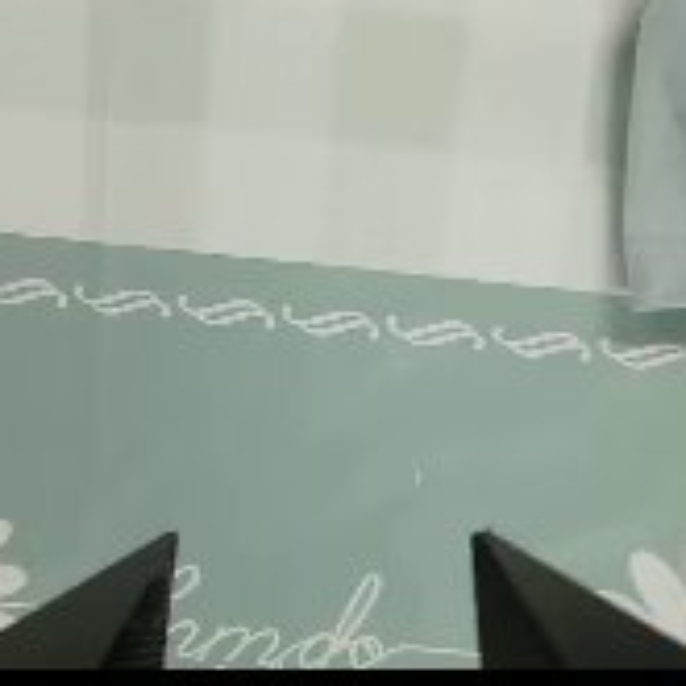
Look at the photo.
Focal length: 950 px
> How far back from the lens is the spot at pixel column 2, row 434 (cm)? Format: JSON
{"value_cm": 33.9}
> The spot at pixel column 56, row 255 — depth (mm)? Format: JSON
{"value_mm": 330}
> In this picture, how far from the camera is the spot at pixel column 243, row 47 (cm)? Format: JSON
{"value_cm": 31.6}
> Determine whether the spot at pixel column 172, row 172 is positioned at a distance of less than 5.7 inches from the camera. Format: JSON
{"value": false}
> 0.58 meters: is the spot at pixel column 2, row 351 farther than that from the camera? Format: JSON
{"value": false}
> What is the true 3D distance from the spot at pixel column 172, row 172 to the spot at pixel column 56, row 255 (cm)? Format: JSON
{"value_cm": 5.0}
